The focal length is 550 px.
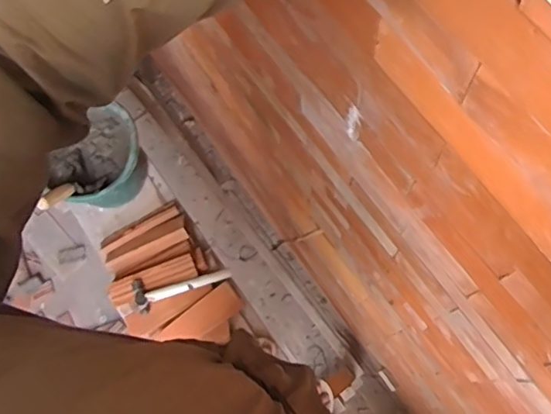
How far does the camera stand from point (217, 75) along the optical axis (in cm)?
137.9

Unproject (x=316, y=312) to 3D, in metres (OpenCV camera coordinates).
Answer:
(0.177, 0.456, 2.381)

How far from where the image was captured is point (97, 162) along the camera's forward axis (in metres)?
1.542

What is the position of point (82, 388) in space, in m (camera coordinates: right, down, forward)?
(-0.095, 0.089, 0.275)

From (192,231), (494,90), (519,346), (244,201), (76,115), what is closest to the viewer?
(494,90)

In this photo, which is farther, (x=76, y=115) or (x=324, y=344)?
(x=324, y=344)

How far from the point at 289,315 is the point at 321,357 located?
237 millimetres

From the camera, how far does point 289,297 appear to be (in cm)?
251.6

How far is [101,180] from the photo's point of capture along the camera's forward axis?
1555 mm

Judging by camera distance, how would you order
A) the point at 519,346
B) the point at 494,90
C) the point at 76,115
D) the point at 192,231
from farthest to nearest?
1. the point at 192,231
2. the point at 519,346
3. the point at 76,115
4. the point at 494,90

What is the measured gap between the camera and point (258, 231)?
2.568 metres

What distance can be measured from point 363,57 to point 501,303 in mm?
299

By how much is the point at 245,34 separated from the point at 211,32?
267mm

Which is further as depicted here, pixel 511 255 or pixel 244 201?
pixel 244 201

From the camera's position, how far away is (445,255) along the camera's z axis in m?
0.651

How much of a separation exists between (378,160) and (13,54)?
42.2cm

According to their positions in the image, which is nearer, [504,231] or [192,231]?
[504,231]

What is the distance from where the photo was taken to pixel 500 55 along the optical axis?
0.325 m

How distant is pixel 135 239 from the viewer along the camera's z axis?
154.3 cm

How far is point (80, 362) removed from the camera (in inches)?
11.79

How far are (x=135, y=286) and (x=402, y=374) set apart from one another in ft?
3.341

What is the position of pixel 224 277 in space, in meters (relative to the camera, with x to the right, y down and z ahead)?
(-0.134, 0.188, 1.463)

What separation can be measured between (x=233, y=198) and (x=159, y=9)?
2.282 metres
